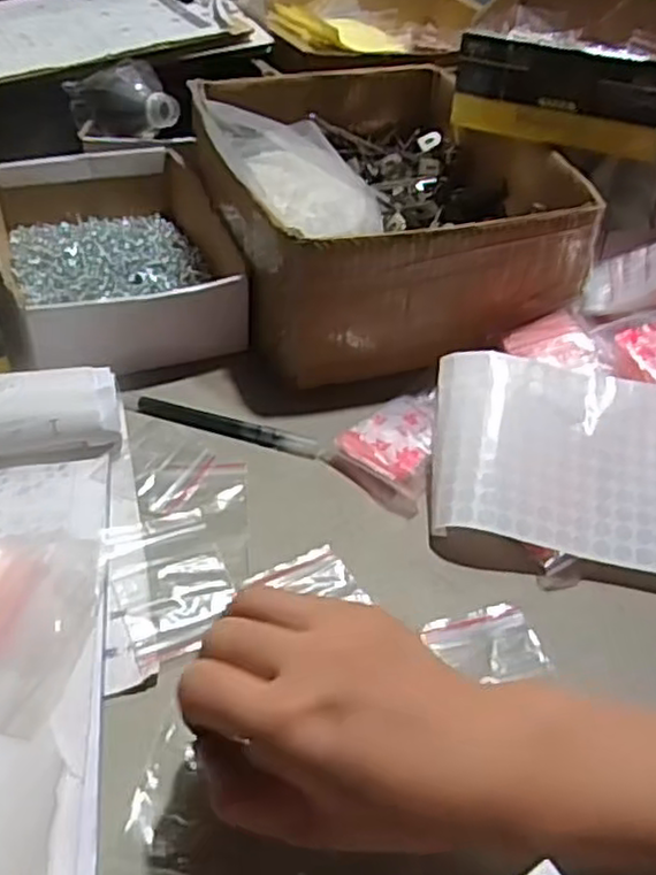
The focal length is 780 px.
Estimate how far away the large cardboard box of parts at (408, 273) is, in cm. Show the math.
Opposite edges: (211, 205), (605, 205)
Physical span ≈ 33.4 cm
Span in pixels = 605 - 211 = 394 px
Distance from the camera = focal length * physical span / span in pixels = 780 * 33.4 / 394 = 66.1 cm
